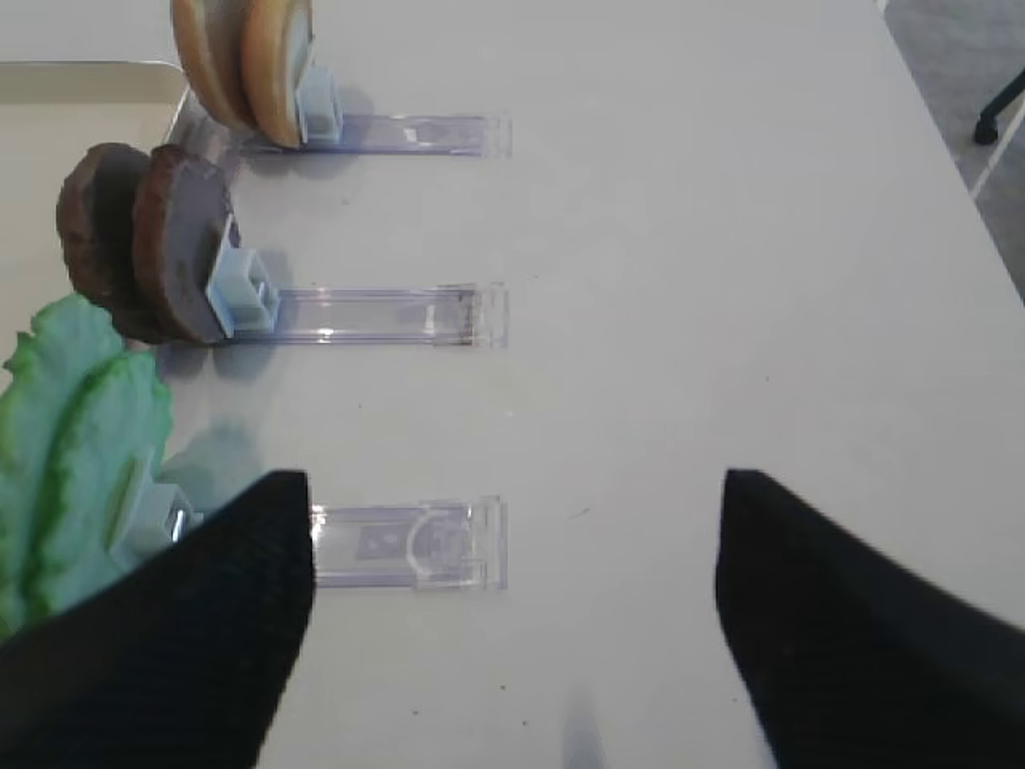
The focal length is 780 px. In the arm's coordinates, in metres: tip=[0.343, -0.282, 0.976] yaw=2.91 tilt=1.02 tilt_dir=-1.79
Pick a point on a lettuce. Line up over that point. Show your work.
Lettuce: at (72, 450)
Going straight down, the gripper lands at: (520, 763)
Gap right in the image ≈ -0.138 m
Gap up in the image ≈ 0.070 m
Image right, in the arm's axes = (cos(yaw), sin(yaw)) = (cos(2.91), sin(2.91)) = (-0.973, 0.230)
Image up, in the arm's axes = (-sin(yaw), cos(yaw)) = (-0.230, -0.973)
Move = gap right × image right + gap up × image up = -0.138 × (-0.973, 0.230) + 0.070 × (-0.230, -0.973) = (0.118, -0.100) m
Target = tip + move = (0.343, -0.282) + (0.118, -0.100) = (0.461, -0.382) m
Distance to move = √(0.118² + (-0.100)²) = 0.155 m
Lined up to begin with (within 0.02 m)? 0.155 ≥ 0.02, so no
